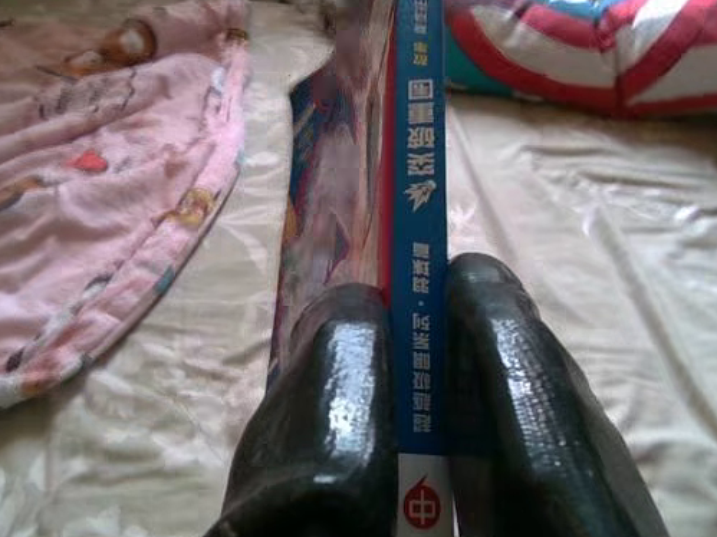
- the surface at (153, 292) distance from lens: 588 millimeters
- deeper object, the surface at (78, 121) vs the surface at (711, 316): The surface at (78, 121)
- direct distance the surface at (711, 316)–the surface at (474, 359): 664 millimeters
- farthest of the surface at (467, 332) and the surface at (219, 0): The surface at (219, 0)
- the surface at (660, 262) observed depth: 690 millimeters
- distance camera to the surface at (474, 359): 71 millimeters
